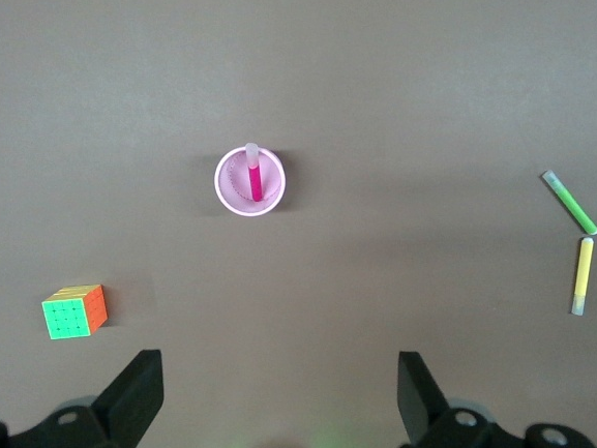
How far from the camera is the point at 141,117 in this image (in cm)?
58.7

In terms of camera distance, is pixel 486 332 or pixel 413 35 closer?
pixel 413 35

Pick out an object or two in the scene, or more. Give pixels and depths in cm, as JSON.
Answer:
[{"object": "cube", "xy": [73, 315], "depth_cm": 58.5}]

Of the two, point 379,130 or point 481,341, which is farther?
point 481,341

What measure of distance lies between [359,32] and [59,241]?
548 mm

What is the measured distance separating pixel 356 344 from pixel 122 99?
0.524 metres

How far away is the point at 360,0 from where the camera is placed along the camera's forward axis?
1.832 feet

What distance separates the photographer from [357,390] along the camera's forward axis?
0.684 meters

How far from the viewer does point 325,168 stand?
0.606m

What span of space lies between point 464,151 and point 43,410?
0.808 metres

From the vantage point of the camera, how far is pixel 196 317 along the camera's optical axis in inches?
25.65

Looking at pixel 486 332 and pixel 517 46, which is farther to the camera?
pixel 486 332

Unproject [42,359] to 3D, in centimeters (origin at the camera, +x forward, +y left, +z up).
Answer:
(66.2, 42.0, -22.3)

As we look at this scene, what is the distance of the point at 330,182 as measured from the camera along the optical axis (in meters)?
0.610

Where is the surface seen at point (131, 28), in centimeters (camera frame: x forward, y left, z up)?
(56.2, 23.3, 27.4)

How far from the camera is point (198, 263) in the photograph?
24.92 inches

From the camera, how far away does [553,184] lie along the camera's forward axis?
0.612 meters

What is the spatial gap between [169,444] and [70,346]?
0.240 meters
